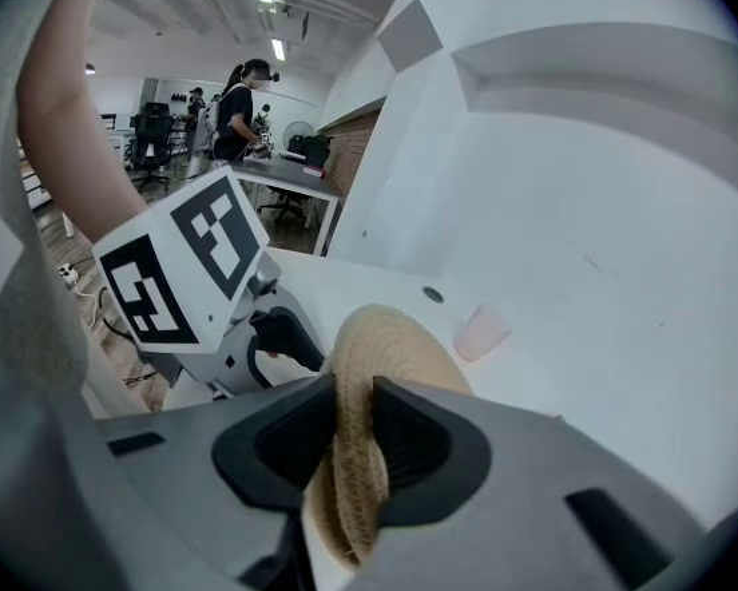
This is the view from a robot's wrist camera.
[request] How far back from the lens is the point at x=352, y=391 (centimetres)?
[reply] About 11.2 centimetres.
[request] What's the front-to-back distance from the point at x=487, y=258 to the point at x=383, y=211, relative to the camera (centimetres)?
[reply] About 21.0 centimetres.
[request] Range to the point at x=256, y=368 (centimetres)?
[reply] About 13.2 centimetres.
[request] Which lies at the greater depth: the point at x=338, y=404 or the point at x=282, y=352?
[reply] The point at x=282, y=352.
